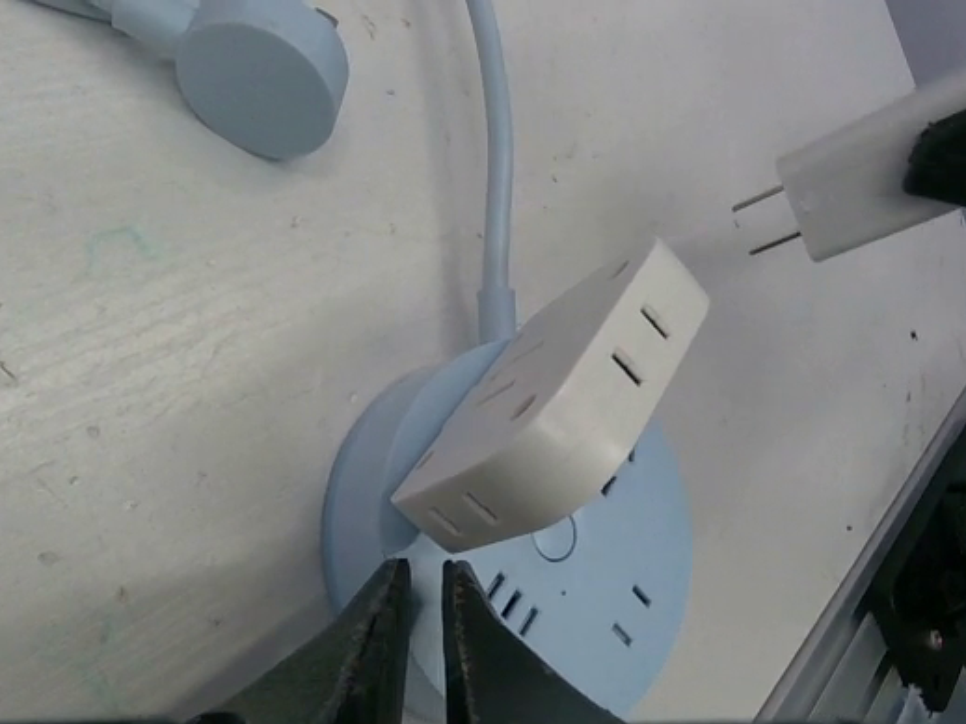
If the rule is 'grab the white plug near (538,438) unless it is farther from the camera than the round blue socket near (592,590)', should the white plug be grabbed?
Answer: yes
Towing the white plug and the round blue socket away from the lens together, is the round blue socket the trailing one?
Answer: no
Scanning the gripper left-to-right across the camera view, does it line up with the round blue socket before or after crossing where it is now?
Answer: after
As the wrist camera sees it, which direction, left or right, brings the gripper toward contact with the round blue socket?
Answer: right
